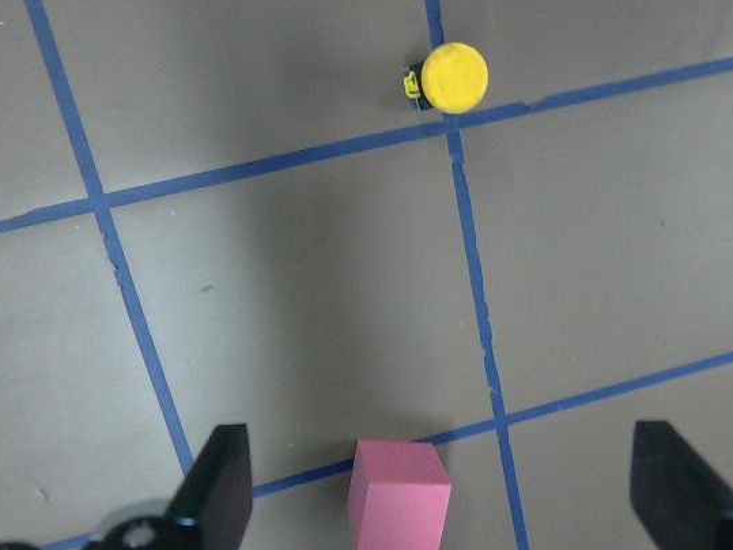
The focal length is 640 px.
Input: What's the length of the vector from the surface at (305, 134) to the surface at (291, 64)? A rough figure will do. Write numbers in words.
Output: forty-four millimetres
Input: Estimate the real-world distance between the surface at (431, 482) and the surface at (26, 23). A rough figure will do. Write numbers in words.
Output: three hundred eighty-eight millimetres
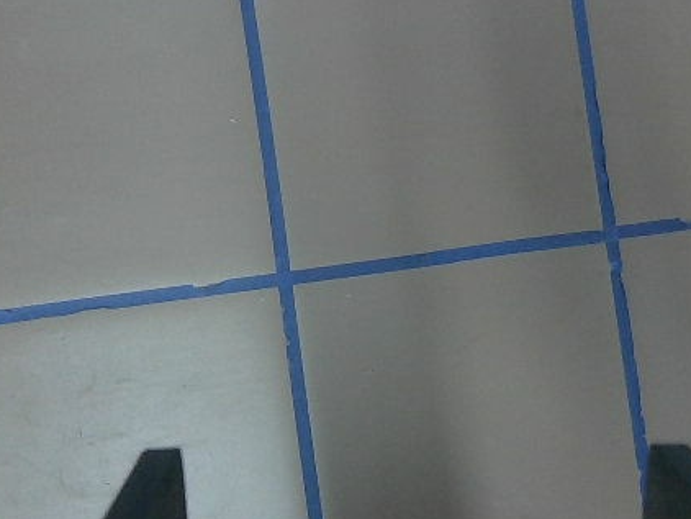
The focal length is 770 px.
Input: What's the length of the vector from the surface at (45, 143) to the surface at (645, 333)? A rough figure will do. Write numbers in words.
Output: four hundred forty-four millimetres
Input: Estimate the real-world distance between the surface at (351, 344) and the surface at (523, 200). A rough figure will do. Write numbers in words.
Output: one hundred sixty-one millimetres
